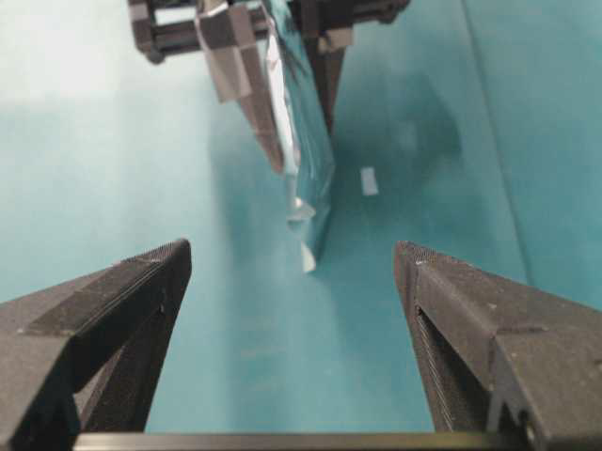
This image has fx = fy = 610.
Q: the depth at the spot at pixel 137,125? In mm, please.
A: It's 412 millimeters away.
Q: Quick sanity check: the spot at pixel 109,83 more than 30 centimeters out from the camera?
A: yes
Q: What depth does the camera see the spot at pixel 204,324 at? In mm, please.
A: Approximately 373 millimeters.
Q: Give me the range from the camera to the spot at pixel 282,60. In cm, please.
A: Roughly 26.7 centimeters.
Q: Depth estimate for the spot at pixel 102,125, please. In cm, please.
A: Somewhere near 41.3 centimeters.
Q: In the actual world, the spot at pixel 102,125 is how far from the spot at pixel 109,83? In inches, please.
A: Roughly 1.3 inches in a straight line.
